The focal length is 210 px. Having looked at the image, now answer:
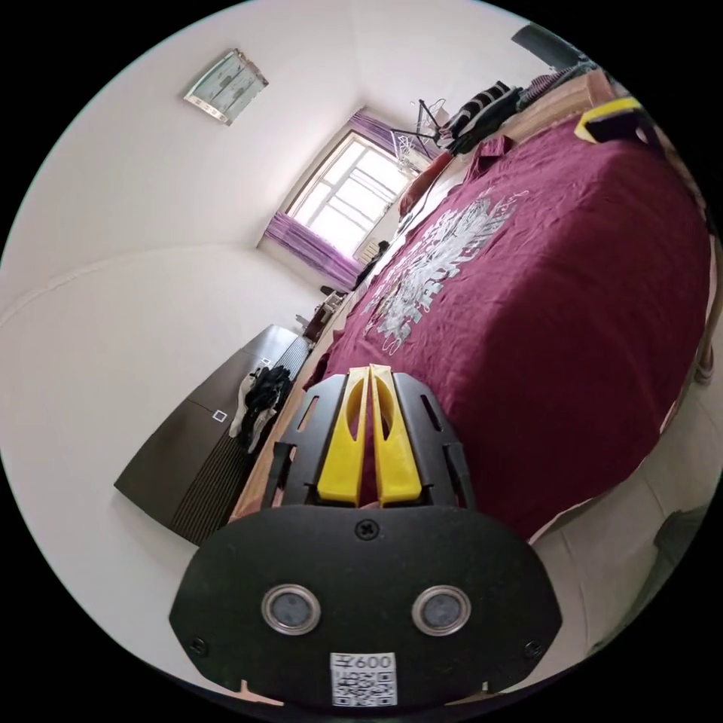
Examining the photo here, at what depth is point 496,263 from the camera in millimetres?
147

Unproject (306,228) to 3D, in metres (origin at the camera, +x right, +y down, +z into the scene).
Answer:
(-1.244, -2.964, 3.883)

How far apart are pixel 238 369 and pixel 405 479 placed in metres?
2.060

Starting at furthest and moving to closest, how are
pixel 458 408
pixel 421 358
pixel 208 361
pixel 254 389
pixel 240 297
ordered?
pixel 240 297, pixel 208 361, pixel 254 389, pixel 421 358, pixel 458 408

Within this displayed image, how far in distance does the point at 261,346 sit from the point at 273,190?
3322 mm

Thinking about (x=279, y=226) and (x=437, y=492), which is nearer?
(x=437, y=492)

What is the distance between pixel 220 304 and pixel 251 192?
2.232 m

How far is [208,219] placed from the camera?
241.6 centimetres

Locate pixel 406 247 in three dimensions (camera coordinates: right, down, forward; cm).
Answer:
(14.9, -43.3, 68.9)

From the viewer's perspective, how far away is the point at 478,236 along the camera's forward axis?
0.215 meters

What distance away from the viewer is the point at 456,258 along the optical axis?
23.6 centimetres

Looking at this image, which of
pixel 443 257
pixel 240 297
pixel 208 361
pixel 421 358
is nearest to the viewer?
pixel 421 358

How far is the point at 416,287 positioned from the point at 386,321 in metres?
0.082

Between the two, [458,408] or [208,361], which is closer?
[458,408]

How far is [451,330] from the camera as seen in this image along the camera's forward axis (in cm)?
16.2

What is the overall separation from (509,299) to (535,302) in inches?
0.73

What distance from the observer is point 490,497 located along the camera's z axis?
0.103 meters

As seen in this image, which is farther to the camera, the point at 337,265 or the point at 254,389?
the point at 337,265

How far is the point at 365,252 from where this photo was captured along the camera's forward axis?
4259 mm

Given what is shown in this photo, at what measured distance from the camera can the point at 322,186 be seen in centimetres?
354.8

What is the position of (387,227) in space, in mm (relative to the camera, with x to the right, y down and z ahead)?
(482, -2988, 3972)

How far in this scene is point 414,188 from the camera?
51.27 inches

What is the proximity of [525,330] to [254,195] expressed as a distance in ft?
15.014
